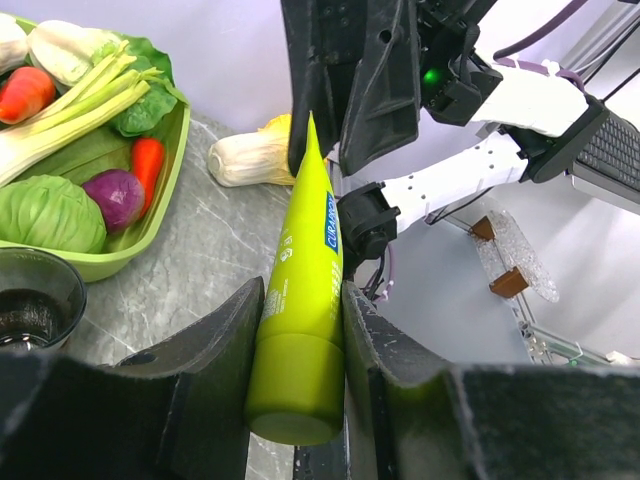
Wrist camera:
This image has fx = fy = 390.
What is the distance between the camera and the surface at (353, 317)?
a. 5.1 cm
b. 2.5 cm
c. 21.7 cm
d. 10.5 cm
d

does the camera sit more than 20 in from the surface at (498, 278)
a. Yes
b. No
a

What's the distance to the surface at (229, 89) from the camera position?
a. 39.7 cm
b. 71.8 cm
b

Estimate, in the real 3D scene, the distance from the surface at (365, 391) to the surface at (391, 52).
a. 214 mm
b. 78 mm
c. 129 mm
a

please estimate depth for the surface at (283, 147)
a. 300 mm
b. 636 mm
b

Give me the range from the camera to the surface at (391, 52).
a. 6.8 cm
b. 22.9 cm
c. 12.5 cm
b

